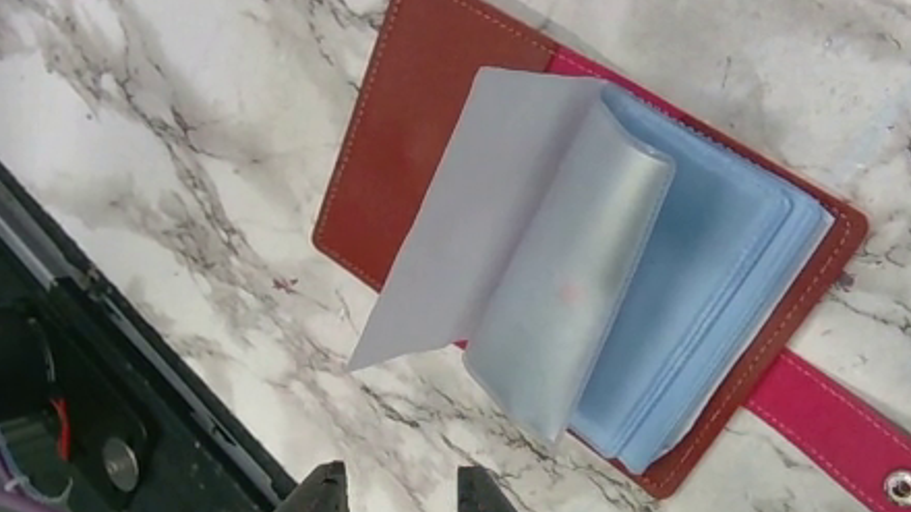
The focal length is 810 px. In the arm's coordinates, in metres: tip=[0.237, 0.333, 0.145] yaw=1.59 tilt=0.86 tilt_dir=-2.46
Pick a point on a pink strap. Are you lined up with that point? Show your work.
Pink strap: pixel (885, 467)
Spot straight below the gripper: (648, 362)
Offset right in the image ~ 0.066 m
Offset up in the image ~ -0.021 m
Image right, in the arm's axes = (cos(yaw), sin(yaw)) = (cos(1.59), sin(1.59)) = (-0.019, 1.000)
Image up, in the arm's axes = (-sin(yaw), cos(yaw)) = (-1.000, -0.019)
Move = offset right * image right + offset up * image up = 0.066 * (-0.019, 1.000) + (-0.021) * (-1.000, -0.019) = (0.020, 0.066) m
Goal = tip + move = (0.237, 0.333) + (0.020, 0.066) = (0.257, 0.399) m
Distance to move = sqrt(0.020**2 + 0.066**2) = 0.069 m
Lined up (within 0.02 m)? 0.069 >= 0.02, so no
